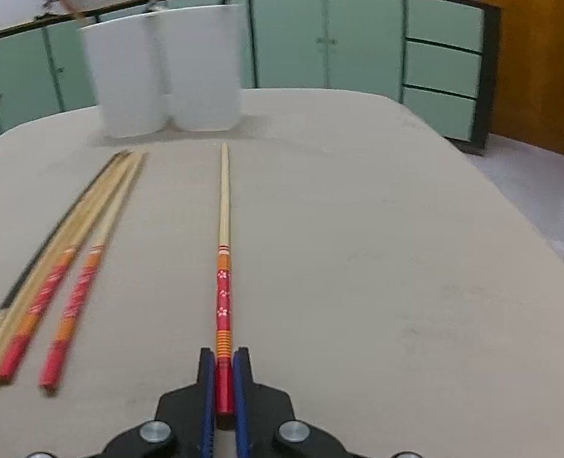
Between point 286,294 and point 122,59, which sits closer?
point 286,294

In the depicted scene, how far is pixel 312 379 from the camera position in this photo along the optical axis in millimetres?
123

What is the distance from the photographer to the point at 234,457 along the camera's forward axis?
3.83 inches

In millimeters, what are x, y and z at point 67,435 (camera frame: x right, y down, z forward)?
(-71, 69, 96)

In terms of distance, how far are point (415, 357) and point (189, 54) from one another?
11.69 inches

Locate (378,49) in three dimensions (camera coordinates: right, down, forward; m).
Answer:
(0.478, -0.849, 1.576)

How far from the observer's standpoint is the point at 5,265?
172 millimetres

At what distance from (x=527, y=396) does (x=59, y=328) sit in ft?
0.636

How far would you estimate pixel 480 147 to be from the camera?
1677mm

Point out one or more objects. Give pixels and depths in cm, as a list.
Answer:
- red-and-wood chopstick (223, 237): 18.7 cm

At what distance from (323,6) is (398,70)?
0.458 metres

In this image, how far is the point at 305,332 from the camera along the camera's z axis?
0.141 metres

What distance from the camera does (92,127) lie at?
0.387 metres

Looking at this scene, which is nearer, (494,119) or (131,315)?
(131,315)

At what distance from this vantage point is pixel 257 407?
0.090 meters

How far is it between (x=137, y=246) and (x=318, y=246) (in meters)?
0.095

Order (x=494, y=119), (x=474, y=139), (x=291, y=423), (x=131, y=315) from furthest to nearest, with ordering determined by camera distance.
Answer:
1. (x=494, y=119)
2. (x=474, y=139)
3. (x=131, y=315)
4. (x=291, y=423)

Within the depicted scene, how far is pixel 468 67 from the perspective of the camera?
148.7 cm
